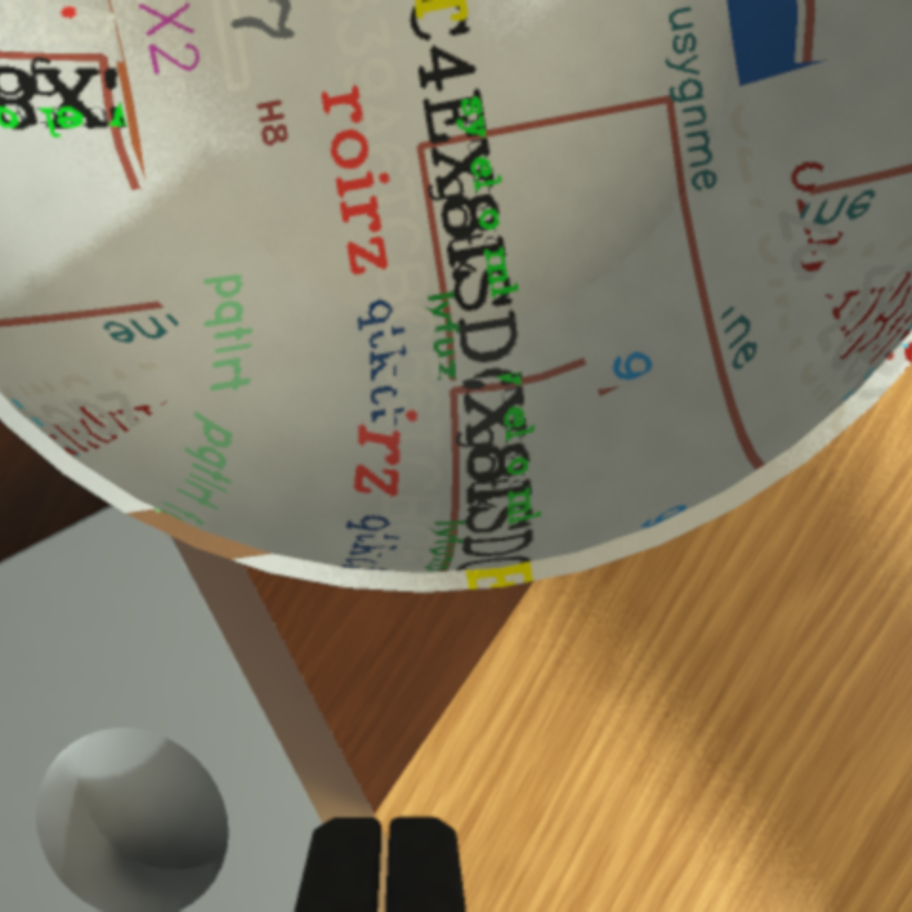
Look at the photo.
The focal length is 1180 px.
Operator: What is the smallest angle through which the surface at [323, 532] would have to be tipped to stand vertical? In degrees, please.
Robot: 12°
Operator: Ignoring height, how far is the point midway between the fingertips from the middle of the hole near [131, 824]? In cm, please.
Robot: 9.8cm
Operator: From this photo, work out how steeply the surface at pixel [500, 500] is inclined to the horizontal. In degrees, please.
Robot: 64°
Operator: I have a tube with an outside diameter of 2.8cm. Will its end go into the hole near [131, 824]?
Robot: yes
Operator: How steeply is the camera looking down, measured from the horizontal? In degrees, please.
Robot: 80°
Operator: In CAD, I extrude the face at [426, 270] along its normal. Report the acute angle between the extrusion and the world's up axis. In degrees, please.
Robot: 0°
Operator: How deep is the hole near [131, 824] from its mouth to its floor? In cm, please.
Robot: 2.3cm
